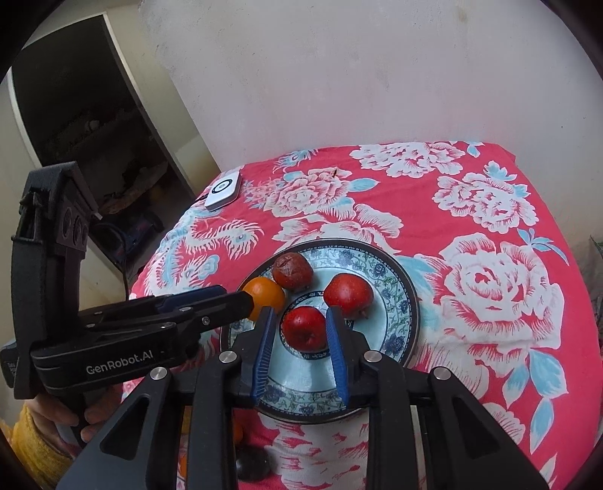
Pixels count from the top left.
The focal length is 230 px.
**Question:** From where this photo was taken, how far away is the blue patterned plate @ (400, 332), in centimeters?
**Answer:** The camera's distance to the blue patterned plate @ (400, 332) comes out to 13.4 centimeters.

**Question:** Which is farther out, the spot at (360, 328) or the wrinkled dark red fruit @ (292, 270)?
**Answer:** Looking at the spot at (360, 328) and the wrinkled dark red fruit @ (292, 270), the one further back is the wrinkled dark red fruit @ (292, 270).

**Question:** The spot at (248, 121) — depth, in centimeters?
**Answer:** Looking through the camera, the spot at (248, 121) is about 37.2 centimeters away.

**Question:** What margin of depth does the spot at (322, 205) have over the spot at (196, 308), in centimeters?
**Answer:** The spot at (322, 205) sits deeper in the scene than the spot at (196, 308), by 14.6 centimeters.

**Question:** what is distance of the spot at (125, 341) to the camera
In centimeters, please.
**Answer:** The camera sees the spot at (125, 341) at a depth of 6.8 centimeters.

**Question:** what depth is the spot at (323, 184) at
In centimeters, please.
**Answer:** Along the camera's viewing axis, the spot at (323, 184) is 30.0 centimeters out.

**Question:** Distance of the wrinkled dark red fruit @ (292, 270) relative to the spot at (125, 341), in centimeters?
**Answer:** The straight-line distance between the spot at (125, 341) and the wrinkled dark red fruit @ (292, 270) is 12.5 centimeters.

